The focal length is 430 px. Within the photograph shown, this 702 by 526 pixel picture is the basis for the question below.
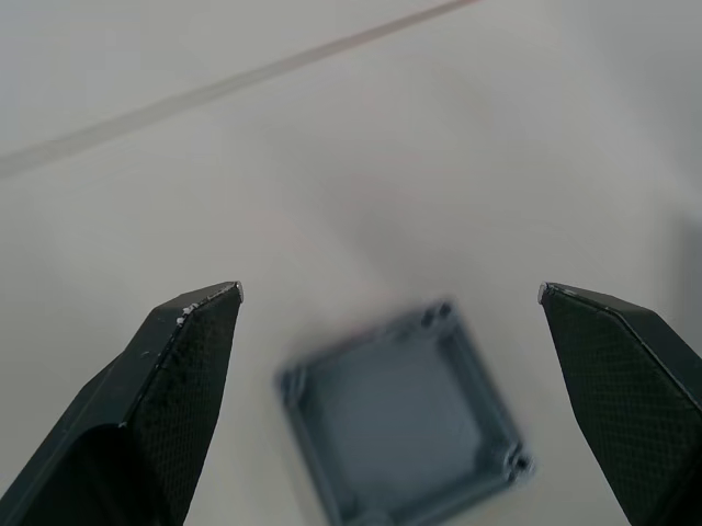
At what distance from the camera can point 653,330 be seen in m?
0.069

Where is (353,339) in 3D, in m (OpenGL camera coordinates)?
(0.001, -0.032, -0.177)

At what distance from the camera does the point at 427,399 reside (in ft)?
0.564

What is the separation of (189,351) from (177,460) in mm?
17

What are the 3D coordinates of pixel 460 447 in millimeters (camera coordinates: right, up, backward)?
(41, -71, -164)

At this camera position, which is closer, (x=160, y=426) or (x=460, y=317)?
(x=160, y=426)

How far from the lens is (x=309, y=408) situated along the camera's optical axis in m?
0.164

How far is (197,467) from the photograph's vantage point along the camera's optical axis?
73 millimetres

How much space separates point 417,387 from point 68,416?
0.447 feet

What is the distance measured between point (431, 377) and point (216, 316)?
0.372 feet

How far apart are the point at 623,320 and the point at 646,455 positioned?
0.021 m

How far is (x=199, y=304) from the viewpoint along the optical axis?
0.078 meters

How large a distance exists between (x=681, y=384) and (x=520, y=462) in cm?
11.8

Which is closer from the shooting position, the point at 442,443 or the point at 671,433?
the point at 671,433

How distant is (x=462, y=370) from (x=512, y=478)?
0.042 metres

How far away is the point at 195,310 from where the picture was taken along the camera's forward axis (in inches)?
2.95

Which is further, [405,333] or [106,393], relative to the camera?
[405,333]

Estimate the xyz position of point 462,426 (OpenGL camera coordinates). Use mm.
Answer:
(43, -65, -167)

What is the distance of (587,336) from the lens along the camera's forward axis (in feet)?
0.269

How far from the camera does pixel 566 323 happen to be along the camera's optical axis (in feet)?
0.298

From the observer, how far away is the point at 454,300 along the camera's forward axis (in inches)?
7.32
